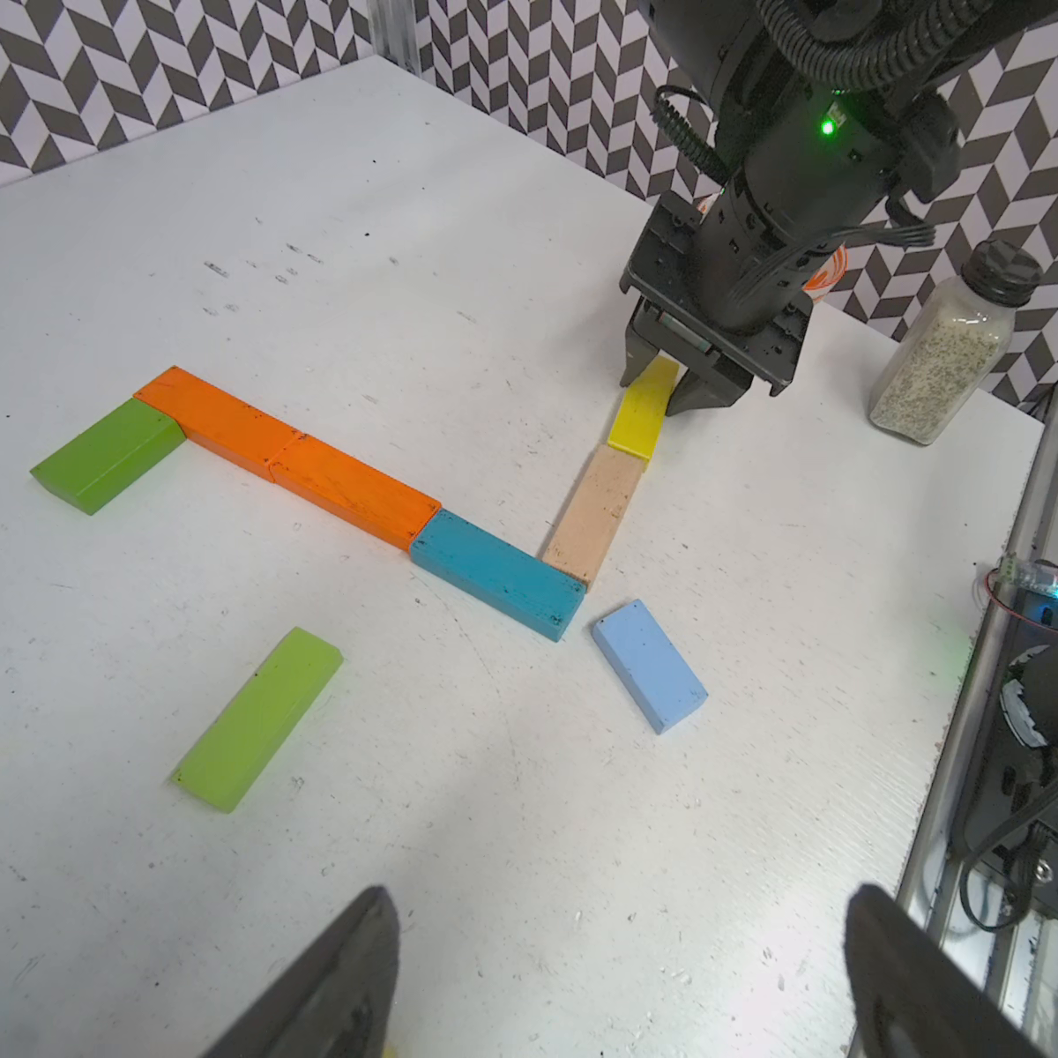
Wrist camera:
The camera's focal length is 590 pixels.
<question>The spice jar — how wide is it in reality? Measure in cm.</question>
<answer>5.1 cm</answer>
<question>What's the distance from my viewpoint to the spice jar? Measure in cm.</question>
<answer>35.2 cm</answer>
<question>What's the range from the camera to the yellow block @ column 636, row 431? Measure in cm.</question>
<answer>37.4 cm</answer>
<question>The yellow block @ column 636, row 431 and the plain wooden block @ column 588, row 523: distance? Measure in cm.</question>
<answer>7.5 cm</answer>
